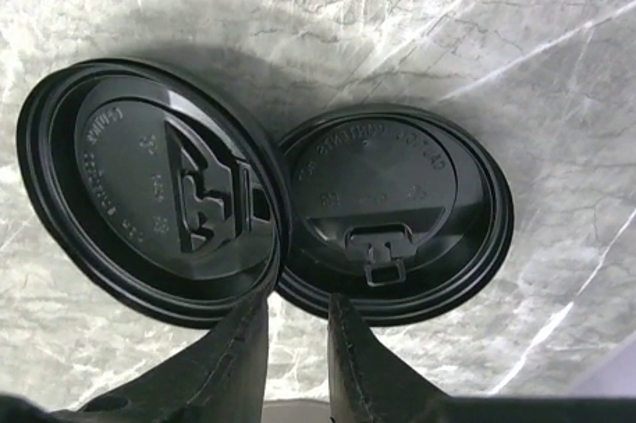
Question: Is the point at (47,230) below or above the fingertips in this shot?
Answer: above

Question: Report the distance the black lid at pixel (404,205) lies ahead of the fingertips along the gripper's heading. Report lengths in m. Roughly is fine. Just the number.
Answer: 0.05

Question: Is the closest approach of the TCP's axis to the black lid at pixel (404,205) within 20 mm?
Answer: nope

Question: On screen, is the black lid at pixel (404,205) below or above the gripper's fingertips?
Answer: above

